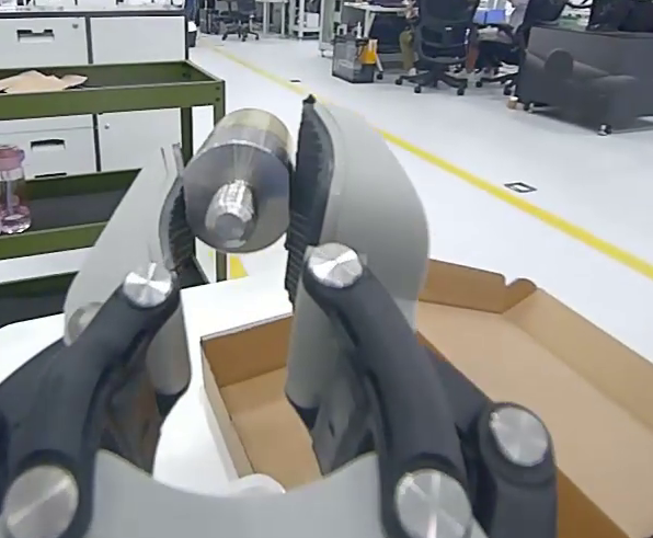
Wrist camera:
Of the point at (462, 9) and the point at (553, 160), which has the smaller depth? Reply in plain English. Looking at the point at (462, 9) and the point at (553, 160), the camera sits closer to the point at (553, 160).
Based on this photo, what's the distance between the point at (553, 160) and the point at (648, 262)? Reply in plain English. A string stretched from the point at (553, 160) to the point at (648, 262) would measure 104 centimeters.
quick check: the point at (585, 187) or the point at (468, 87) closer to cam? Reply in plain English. Of the point at (585, 187) and the point at (468, 87), the camera is closer to the point at (585, 187).
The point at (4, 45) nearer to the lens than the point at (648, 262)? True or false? True
